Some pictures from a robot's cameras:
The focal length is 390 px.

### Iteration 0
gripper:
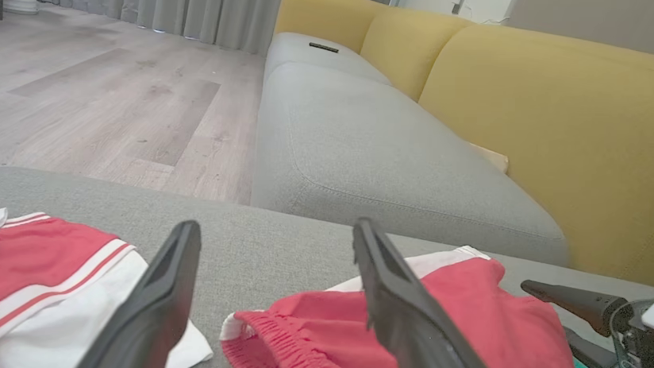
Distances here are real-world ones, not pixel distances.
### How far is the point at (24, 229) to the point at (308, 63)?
137.9 centimetres.


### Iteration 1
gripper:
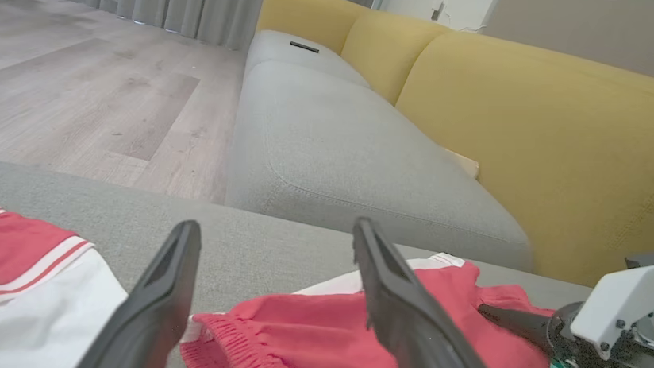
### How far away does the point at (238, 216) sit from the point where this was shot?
41.8 centimetres.

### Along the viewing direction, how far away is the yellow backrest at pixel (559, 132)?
87.6 centimetres.

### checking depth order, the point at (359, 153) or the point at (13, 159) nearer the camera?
The point at (359, 153).


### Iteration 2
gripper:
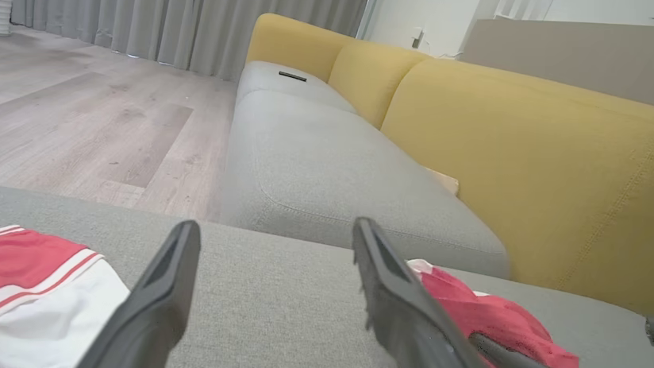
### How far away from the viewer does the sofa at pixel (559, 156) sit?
85.3 centimetres.


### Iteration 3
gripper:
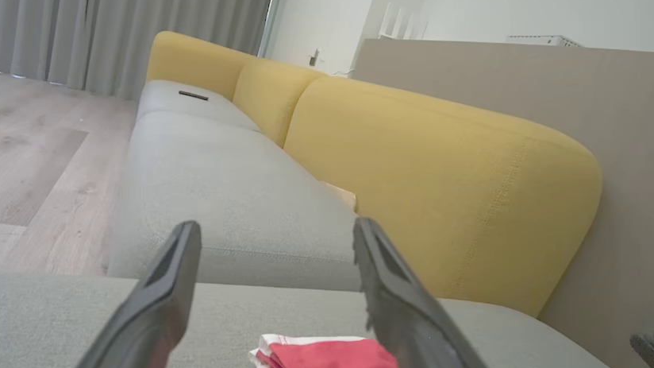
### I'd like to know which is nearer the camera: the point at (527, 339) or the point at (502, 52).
The point at (527, 339).

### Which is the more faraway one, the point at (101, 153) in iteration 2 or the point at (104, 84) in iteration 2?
The point at (104, 84) in iteration 2.

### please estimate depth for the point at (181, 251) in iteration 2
8.6 centimetres.

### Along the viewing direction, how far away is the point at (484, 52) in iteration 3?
126.6 centimetres.

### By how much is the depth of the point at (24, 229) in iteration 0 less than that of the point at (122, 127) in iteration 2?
139.0 centimetres.

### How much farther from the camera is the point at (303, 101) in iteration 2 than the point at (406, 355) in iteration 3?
146.3 centimetres.

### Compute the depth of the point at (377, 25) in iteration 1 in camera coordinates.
220.7 centimetres.

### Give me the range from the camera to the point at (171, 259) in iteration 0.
8.4 centimetres.

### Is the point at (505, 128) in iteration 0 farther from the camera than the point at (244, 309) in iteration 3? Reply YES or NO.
YES.

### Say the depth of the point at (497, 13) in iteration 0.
188.3 centimetres.

